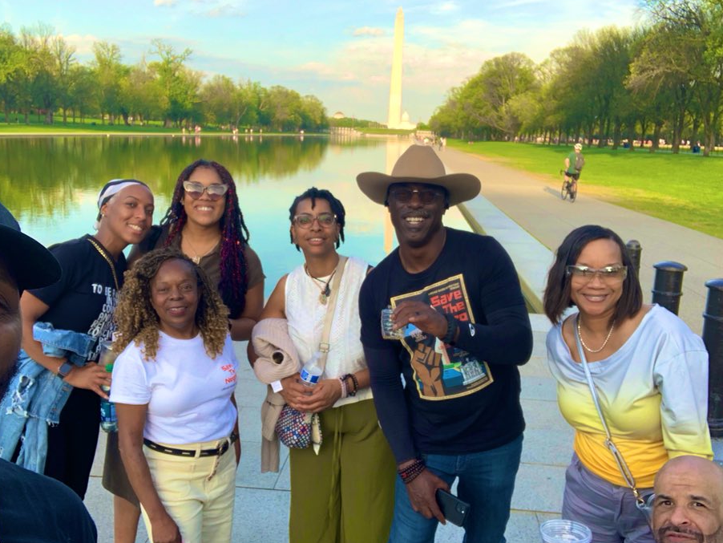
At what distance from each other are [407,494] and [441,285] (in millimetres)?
896

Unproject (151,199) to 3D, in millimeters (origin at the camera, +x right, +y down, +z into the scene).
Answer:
(-1112, -381, 3488)

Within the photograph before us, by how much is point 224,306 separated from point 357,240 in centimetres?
1250

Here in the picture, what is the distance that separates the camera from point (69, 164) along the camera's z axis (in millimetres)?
33551

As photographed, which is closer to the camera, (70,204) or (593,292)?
(593,292)

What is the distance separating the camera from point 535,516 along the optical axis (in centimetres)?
406

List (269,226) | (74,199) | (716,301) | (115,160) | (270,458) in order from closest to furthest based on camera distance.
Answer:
(270,458) < (716,301) < (269,226) < (74,199) < (115,160)

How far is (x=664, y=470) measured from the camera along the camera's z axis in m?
2.11

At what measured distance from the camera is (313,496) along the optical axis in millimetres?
3014

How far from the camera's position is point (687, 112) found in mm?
63503

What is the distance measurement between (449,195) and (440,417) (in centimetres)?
97

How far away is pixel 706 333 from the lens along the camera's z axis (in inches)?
211

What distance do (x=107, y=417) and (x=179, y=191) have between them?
1237 millimetres

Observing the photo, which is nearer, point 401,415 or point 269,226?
point 401,415

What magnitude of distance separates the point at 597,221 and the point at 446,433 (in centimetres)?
1521

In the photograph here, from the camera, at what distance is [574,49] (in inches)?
3139

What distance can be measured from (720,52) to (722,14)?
14.0ft

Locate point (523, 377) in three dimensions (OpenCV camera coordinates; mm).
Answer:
(1572, 1031, 6459)

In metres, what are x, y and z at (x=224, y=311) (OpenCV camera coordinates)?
(-0.62, 0.18, 2.97)

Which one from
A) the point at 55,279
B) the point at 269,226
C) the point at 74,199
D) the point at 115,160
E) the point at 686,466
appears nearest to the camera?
the point at 55,279

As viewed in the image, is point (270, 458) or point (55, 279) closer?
point (55, 279)

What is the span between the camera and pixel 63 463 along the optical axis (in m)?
3.11

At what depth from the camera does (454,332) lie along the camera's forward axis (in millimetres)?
2452
